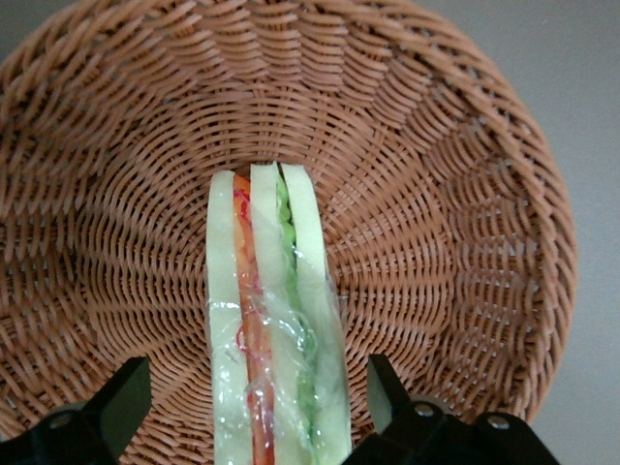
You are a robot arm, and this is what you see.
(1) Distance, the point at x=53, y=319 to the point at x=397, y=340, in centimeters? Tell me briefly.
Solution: Just about 19.6 cm.
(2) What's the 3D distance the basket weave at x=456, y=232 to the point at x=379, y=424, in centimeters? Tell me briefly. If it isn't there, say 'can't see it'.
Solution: 11.3 cm or so.
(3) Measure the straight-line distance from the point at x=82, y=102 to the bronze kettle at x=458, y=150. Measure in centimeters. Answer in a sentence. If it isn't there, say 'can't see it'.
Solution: can't see it
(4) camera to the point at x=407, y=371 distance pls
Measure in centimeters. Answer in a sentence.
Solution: It's 22.4 cm away.
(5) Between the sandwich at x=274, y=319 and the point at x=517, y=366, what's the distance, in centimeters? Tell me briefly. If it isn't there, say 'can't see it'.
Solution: Close to 12.3 cm.
